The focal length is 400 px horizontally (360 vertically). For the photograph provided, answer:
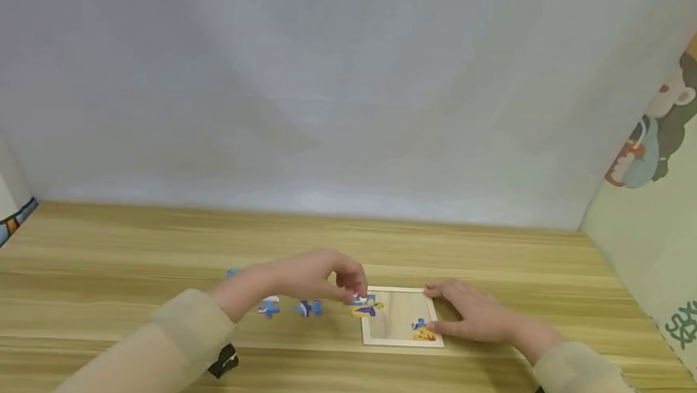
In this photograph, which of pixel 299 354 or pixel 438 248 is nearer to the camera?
pixel 299 354

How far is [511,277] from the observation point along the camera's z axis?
0.68 metres

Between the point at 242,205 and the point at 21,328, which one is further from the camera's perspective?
the point at 242,205

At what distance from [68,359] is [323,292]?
0.33m

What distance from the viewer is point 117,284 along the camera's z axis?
22.14 inches

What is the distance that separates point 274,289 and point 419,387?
23.5 cm

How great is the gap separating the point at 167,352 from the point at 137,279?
0.31m

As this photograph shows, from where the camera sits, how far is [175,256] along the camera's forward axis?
0.63 m

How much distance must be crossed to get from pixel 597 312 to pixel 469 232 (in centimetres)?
23.4

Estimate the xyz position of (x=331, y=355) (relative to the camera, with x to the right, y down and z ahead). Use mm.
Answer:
(-22, 228, 501)

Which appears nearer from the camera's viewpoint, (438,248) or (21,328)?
(21,328)

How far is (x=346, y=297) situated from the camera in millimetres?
474

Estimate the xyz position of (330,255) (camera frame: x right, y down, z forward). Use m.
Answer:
(-0.021, 0.077, 0.461)

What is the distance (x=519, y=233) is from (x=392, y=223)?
23.5 centimetres

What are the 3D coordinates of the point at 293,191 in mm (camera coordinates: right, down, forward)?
(-98, -9, 717)

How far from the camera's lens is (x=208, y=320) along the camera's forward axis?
1.128 ft

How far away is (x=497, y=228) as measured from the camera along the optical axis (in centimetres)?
76.4

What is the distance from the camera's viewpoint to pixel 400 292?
24.16 inches

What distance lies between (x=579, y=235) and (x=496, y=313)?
0.38 meters

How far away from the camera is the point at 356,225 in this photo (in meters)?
0.73

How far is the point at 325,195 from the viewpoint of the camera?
2.386ft
